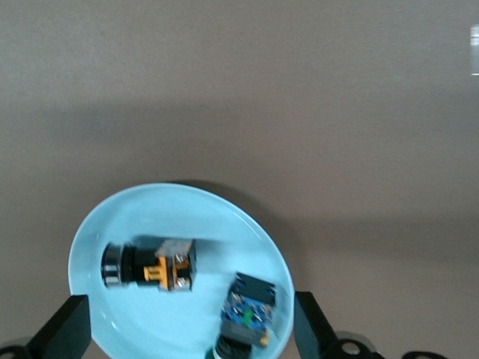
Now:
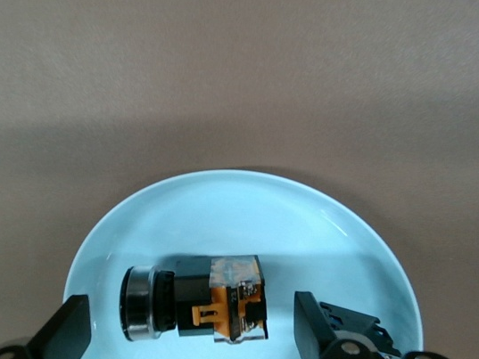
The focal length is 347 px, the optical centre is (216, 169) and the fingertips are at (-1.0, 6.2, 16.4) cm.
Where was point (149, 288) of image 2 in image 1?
[119, 256]
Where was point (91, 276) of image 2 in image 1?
[87, 246]
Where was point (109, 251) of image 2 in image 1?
[99, 230]
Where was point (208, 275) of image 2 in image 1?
[157, 249]
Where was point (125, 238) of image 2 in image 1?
[109, 222]
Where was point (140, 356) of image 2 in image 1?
[115, 300]
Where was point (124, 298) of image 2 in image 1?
[103, 262]
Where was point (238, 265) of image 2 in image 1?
[179, 244]
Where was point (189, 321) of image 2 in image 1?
[142, 277]
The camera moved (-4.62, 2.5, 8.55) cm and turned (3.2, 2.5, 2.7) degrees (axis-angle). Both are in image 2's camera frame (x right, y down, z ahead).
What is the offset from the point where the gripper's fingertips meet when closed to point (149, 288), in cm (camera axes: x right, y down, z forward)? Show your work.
In image 1: (119, 256)
Lens distortion: small
With the camera's turn undone = (119, 256) rotated by (-3.2, -2.5, -2.7) degrees = (106, 283)
Shift in x = 106 - 149 = -43 px
Pixels from centre = 106 - 216 = -110 px
Depth = (focal length * move right - pixels from centre * move ahead) / shift = (347 * (-4.62) - (-110) * 8.55) / (-43) = (-1603.14 - (-940.5)) / (-43) = -662.64 / (-43) = 15.4 cm
Right of the camera = (x - centre x) * depth / focal length = (149 - 216) * 15.4 / 347 = -3.0 cm
Down from the camera = (y - centre y) * depth / focal length = (288 - 169) * 15.4 / 347 = 5.3 cm
From the fingertips = (right, down, depth) - fingertips = (-3.0, 5.3, 15.4) - (-1.0, 6.2, 16.4) = (-2.0, -0.9, -1.0) cm
Would the fingertips close on that exact spot? maybe
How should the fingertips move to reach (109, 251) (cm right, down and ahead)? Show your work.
In image 1: (99, 230)
Lens distortion: small
With the camera's turn undone = (99, 230) rotated by (-3.2, -2.5, -2.7) degrees = (84, 257)
Shift in x = 84 - 109 = -25 px
Pixels from centre = 84 - 216 = -132 px
Depth = (focal length * move right - pixels from centre * move ahead) / shift = (347 * (-4.62) - (-132) * 8.55) / (-25) = (-1603.14 - (-1128.6)) / (-25) = -474.54 / (-25) = 19.0 cm
Right of the camera = (x - centre x) * depth / focal length = (109 - 216) * 19.0 / 347 = -5.9 cm
Down from the camera = (y - centre y) * depth / focal length = (251 - 169) * 19.0 / 347 = 4.5 cm
From the fingertips = (right, down, depth) - fingertips = (-5.9, 4.5, 19.0) - (-1.0, 6.2, 16.4) = (-4.9, -1.7, 2.6) cm
Would the fingertips close on that exact spot? no
